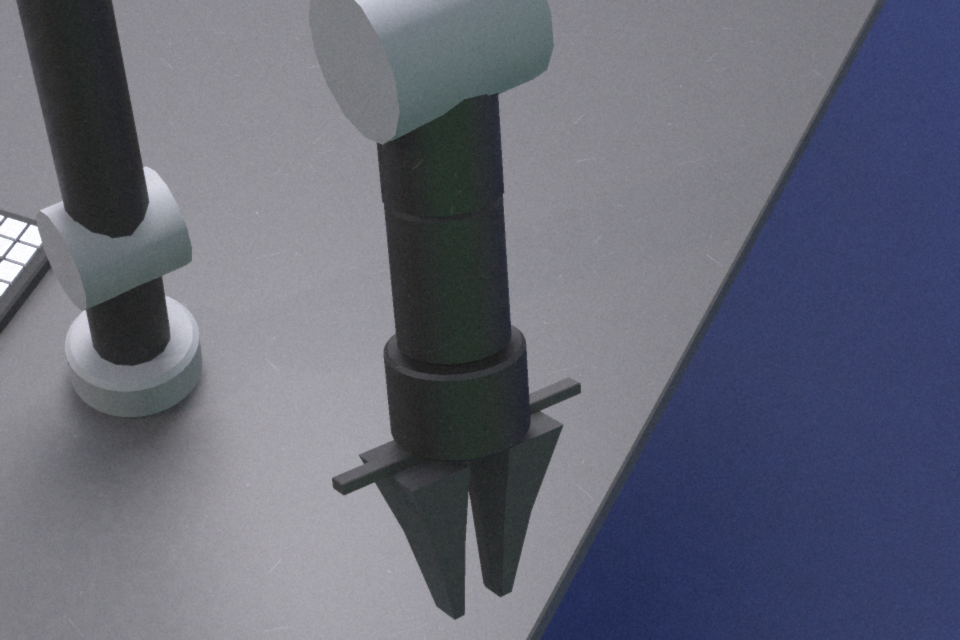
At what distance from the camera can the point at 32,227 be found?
1.30 meters

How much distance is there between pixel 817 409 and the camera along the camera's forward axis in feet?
7.56

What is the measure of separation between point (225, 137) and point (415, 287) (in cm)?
67.4

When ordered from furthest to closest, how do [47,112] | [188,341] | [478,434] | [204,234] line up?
[204,234]
[188,341]
[47,112]
[478,434]

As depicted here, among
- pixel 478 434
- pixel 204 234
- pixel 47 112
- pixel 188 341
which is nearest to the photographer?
pixel 478 434

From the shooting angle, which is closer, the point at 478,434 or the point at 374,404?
the point at 478,434

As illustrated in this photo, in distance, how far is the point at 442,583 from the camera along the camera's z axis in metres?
0.82

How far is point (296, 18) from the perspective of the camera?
58.77 inches

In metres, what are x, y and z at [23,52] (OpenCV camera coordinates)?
(-0.369, -0.216, 1.454)

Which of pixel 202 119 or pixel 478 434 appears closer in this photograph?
pixel 478 434

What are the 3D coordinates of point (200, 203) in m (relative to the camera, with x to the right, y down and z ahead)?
(-0.209, -0.087, 1.345)

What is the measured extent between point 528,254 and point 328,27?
61.3 cm

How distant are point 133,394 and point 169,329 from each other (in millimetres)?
52

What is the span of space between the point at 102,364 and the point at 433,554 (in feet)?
1.48

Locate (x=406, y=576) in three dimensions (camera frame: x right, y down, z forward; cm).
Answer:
(-4.6, 16.1, 113.1)

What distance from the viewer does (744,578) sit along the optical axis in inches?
83.87

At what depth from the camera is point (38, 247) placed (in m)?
1.29

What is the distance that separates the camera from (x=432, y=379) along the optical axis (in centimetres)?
76.5

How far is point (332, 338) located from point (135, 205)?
0.21 meters

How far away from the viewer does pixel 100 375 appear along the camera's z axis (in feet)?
3.89

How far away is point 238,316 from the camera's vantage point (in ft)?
4.17

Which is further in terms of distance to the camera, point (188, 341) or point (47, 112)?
point (188, 341)

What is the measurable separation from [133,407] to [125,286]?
0.11 metres
